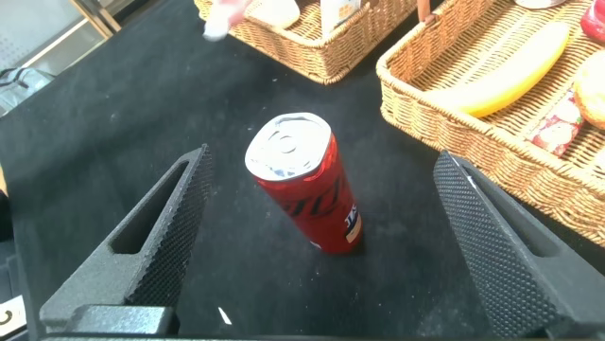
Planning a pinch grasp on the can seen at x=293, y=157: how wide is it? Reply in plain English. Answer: It measures about 2.0 inches.
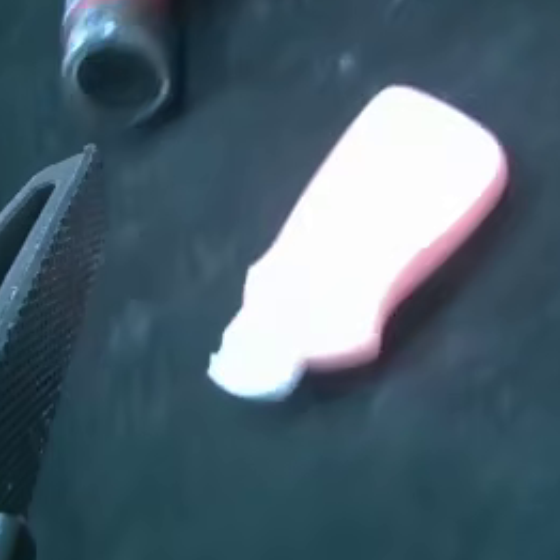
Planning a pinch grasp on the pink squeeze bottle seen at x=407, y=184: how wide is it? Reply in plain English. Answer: It measures about 1.9 inches.
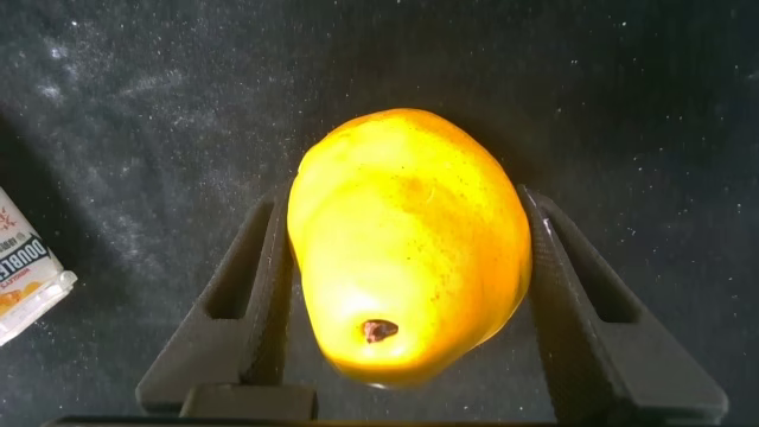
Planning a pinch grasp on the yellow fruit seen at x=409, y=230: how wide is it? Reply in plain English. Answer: It measures about 2.3 inches.
